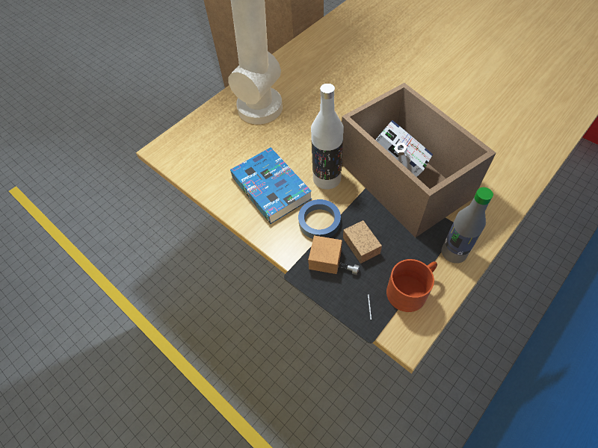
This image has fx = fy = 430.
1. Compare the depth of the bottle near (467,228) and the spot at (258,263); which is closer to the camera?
the bottle near (467,228)
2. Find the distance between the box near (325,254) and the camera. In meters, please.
about 0.972 m
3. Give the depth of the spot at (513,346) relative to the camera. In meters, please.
about 1.675 m
